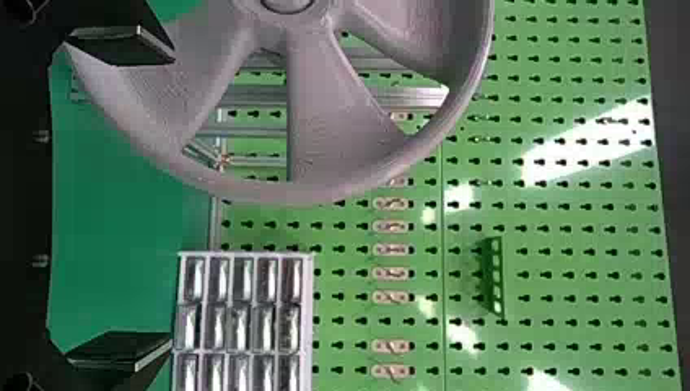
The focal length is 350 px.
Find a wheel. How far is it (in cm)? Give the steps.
Location: (318, 105)
Opposite edges: (93, 102), (467, 102)
Size in pixels = 467 − 93 = 374 px
Real size ≈ 23.7 cm
Depth = focal length × real size ÷ size in pixels = 350 × 23.7 ÷ 374 = 22.2 cm
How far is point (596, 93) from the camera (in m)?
0.814
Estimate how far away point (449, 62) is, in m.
0.263
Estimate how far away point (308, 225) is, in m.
0.768
